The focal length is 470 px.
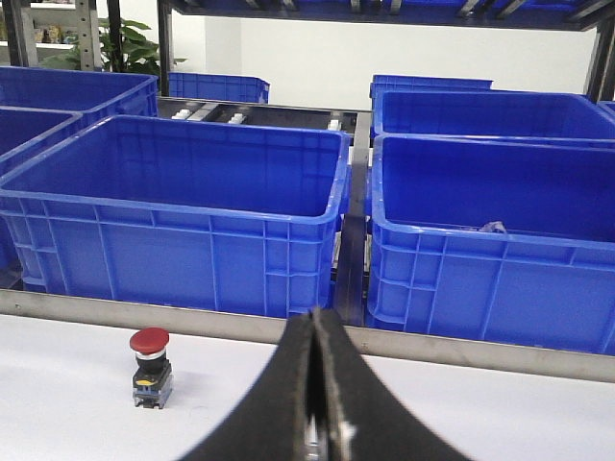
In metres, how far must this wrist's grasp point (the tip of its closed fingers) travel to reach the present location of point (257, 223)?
0.427

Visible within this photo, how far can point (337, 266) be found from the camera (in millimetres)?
693

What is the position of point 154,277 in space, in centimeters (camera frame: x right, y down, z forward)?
(-19.1, 7.3, 60.4)

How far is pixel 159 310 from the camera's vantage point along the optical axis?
613mm

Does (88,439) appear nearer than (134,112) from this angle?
Yes

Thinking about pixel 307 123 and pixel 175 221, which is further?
pixel 307 123

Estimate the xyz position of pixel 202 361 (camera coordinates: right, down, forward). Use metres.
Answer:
(-0.122, 0.169, 0.565)

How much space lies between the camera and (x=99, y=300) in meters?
0.621

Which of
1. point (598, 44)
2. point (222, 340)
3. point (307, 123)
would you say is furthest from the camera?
point (598, 44)

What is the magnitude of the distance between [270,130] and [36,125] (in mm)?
430

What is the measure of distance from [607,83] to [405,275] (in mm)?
1950

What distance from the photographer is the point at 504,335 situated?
0.568 metres

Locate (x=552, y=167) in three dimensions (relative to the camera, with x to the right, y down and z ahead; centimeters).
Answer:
(39.7, -8.4, 76.6)

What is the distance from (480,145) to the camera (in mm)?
766

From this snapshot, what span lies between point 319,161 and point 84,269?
0.406 meters

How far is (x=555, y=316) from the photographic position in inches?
21.42

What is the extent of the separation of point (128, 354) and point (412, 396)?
0.335 meters

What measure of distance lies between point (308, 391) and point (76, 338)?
0.601 m

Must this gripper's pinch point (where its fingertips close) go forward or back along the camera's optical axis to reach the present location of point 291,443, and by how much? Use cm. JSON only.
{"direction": "back", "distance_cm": 5.2}

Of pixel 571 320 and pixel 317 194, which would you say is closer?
pixel 571 320

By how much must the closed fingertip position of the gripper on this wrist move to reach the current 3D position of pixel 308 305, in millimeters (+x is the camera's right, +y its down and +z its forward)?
(2, 76, 475)

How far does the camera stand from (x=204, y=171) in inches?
33.62

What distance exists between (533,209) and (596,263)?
31.6 centimetres

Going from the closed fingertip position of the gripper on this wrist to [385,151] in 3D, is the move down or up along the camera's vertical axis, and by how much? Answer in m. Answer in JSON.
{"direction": "up", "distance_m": 0.146}

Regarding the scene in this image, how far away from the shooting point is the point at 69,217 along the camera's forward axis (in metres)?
0.571

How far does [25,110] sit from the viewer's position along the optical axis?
0.854 m

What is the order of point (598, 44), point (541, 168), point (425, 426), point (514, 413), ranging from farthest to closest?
point (598, 44) > point (541, 168) > point (514, 413) > point (425, 426)
